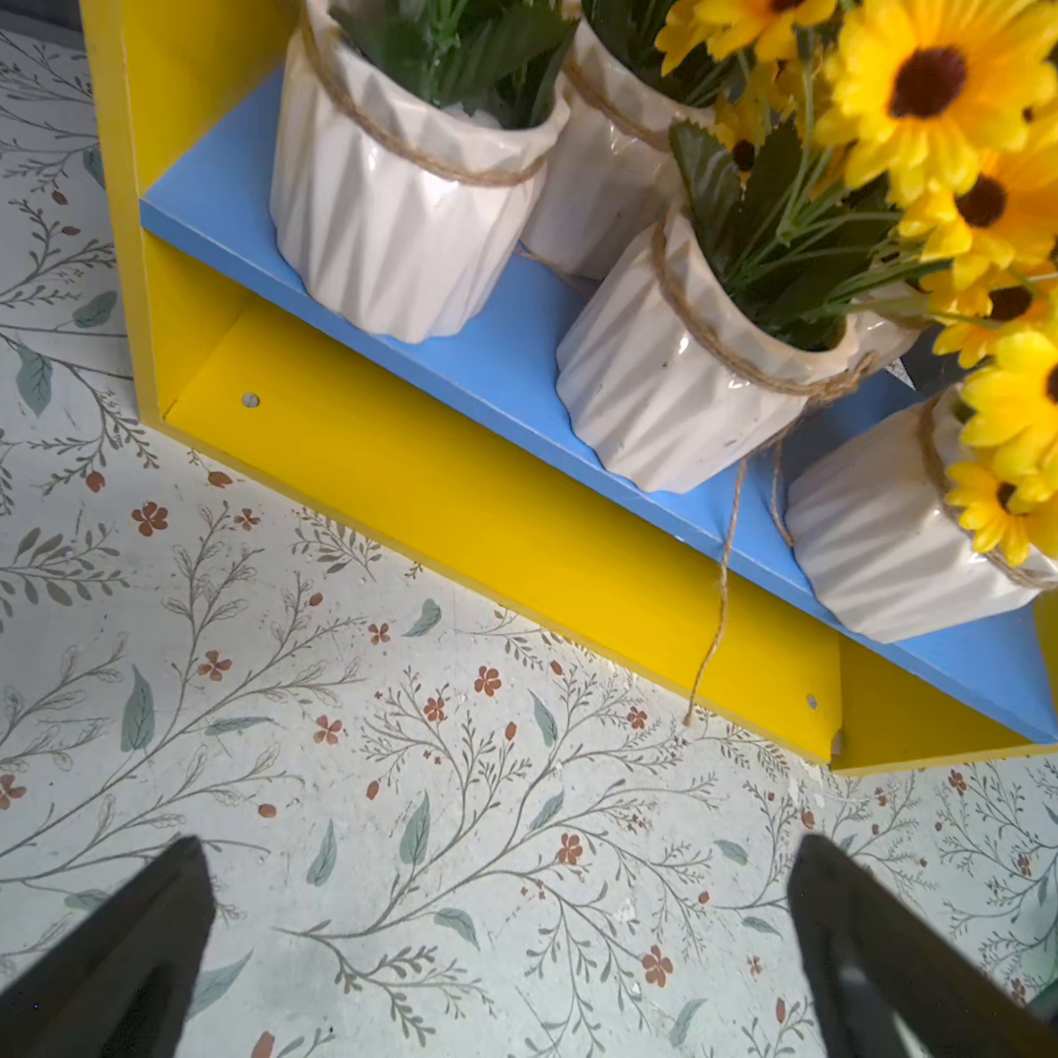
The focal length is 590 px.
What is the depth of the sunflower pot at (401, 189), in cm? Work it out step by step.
Real size ≈ 8.3 cm
Opposite edges: (276, 142), (522, 225)
Apparent size = sqrt((522 - 276)^2 + (225 - 142)^2) = 260 px
Depth = focal length * real size / apparent size = 590 * 8.3 / 260 = 18.8 cm
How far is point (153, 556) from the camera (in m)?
0.295
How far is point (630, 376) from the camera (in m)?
0.217
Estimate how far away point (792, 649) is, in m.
0.444
